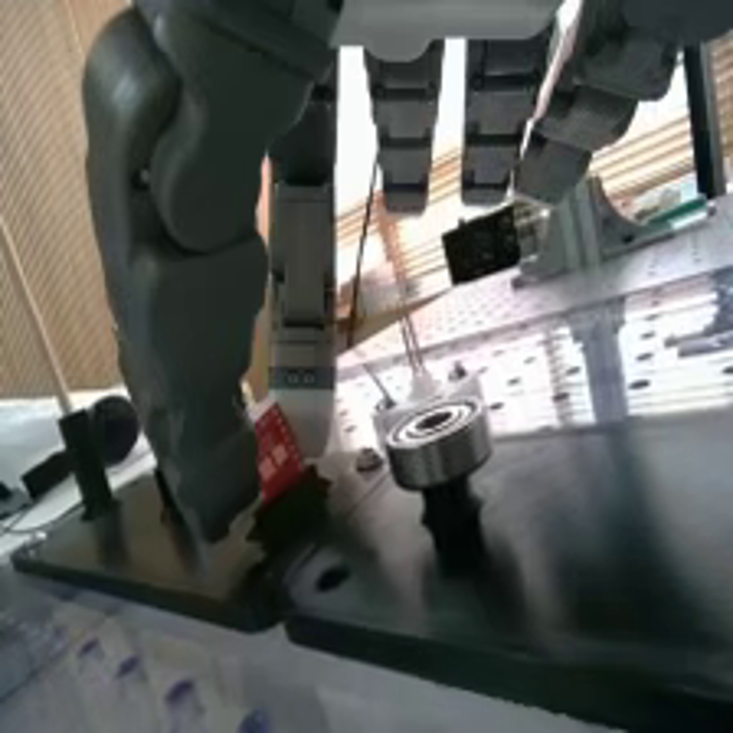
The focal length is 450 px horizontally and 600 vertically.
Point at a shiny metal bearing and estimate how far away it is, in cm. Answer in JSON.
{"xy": [443, 440], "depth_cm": 9.4}
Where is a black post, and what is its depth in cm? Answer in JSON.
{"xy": [698, 63], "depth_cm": 150.3}
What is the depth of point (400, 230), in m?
3.119
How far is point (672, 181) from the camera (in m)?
2.175
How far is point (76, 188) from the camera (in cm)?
238.7
